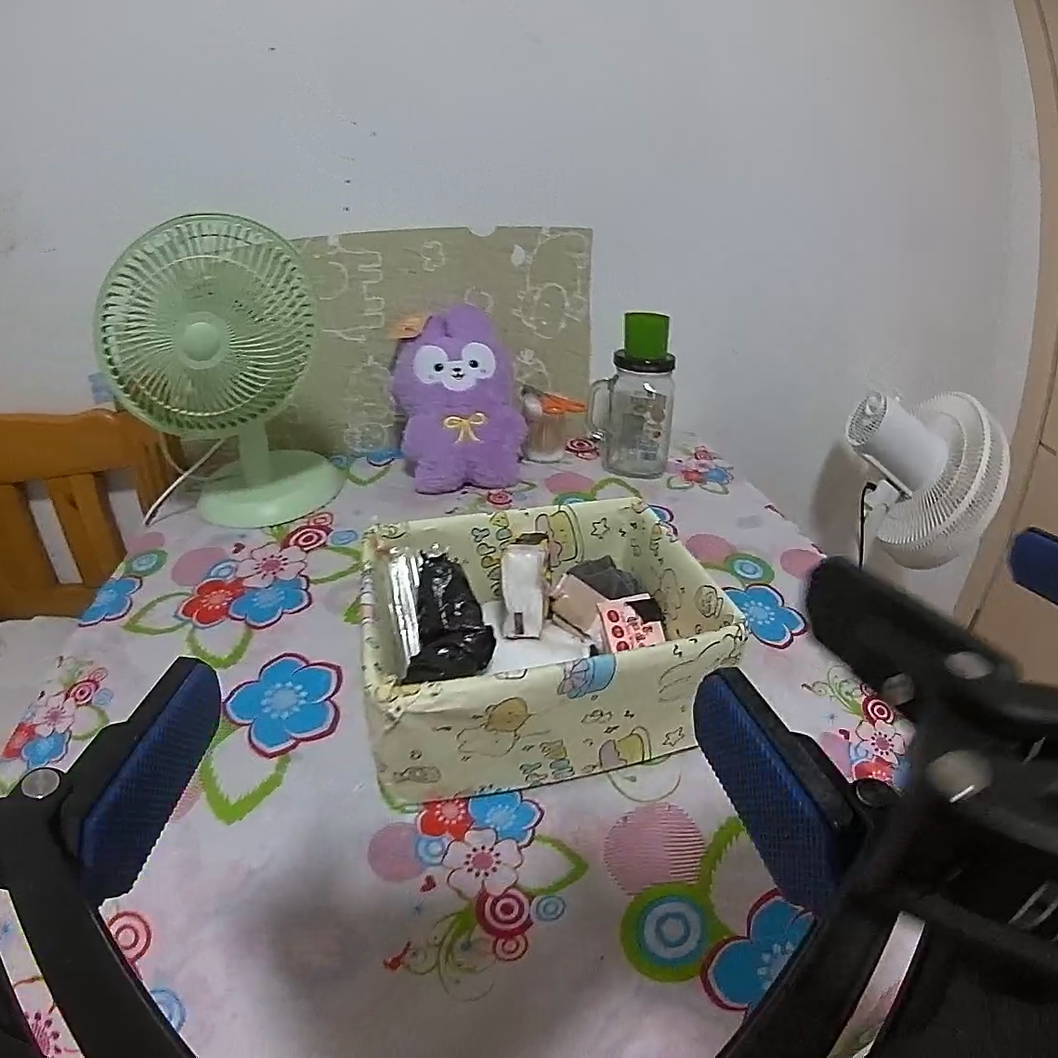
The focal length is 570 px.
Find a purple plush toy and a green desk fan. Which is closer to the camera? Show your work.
Purple plush toy: at (450, 381), depth ≈ 61.7 cm
Green desk fan: at (202, 326), depth ≈ 43.7 cm
Depths: 43.7 < 61.7
Answer: green desk fan
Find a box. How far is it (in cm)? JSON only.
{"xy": [517, 728], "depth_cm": 26.0}
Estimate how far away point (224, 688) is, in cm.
37.1
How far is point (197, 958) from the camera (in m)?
0.19
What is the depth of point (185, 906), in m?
0.22
